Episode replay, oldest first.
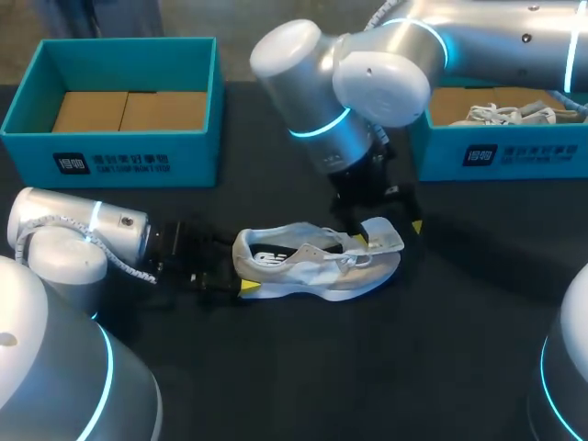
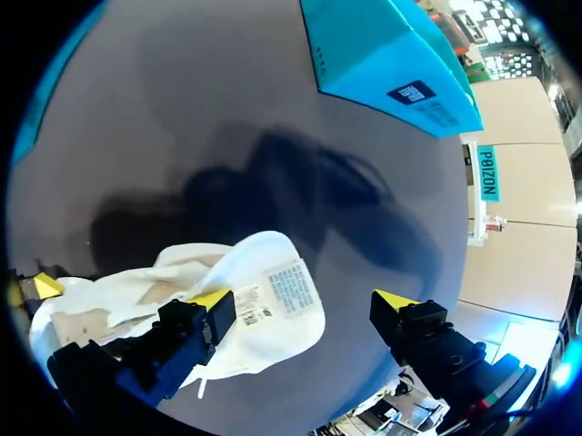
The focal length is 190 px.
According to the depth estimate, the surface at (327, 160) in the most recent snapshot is 0.21 m from the camera.
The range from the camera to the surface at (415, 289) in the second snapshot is 0.33 m.
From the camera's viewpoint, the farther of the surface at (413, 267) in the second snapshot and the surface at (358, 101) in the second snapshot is the surface at (413, 267) in the second snapshot.
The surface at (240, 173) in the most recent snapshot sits 0.16 m from the camera.
